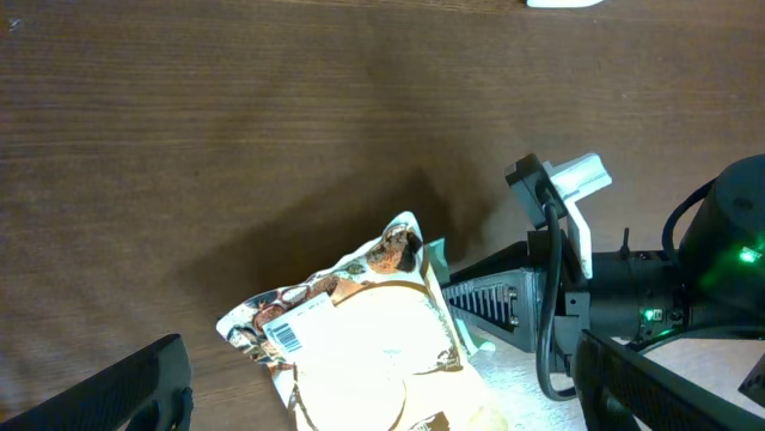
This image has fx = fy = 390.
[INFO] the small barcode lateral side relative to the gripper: left
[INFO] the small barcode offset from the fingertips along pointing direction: 12 cm
